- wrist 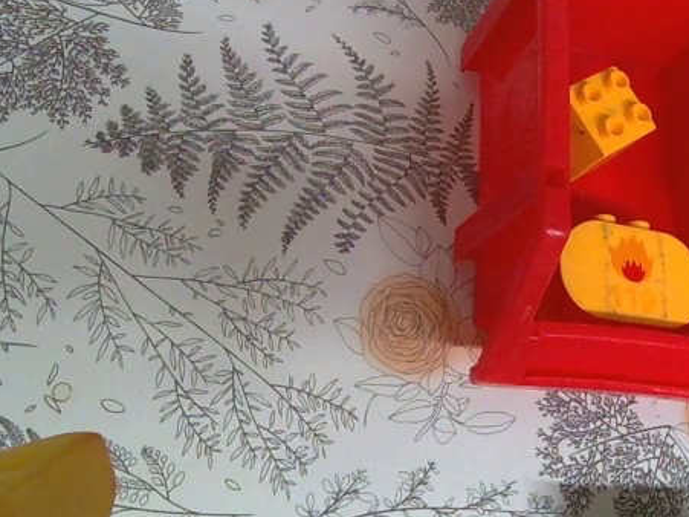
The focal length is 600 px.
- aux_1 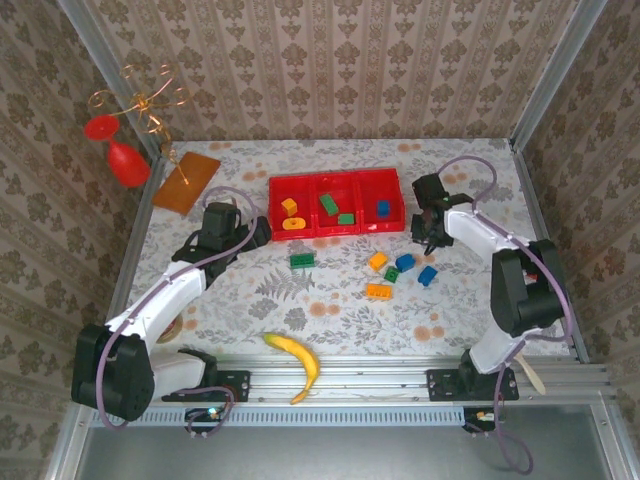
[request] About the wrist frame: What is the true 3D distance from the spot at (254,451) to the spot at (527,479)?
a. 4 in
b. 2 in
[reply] a
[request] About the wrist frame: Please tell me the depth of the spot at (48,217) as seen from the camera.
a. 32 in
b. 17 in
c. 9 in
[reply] c
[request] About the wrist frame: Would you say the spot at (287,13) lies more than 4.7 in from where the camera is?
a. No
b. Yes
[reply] b
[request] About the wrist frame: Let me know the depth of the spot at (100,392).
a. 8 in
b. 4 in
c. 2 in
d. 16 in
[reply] a
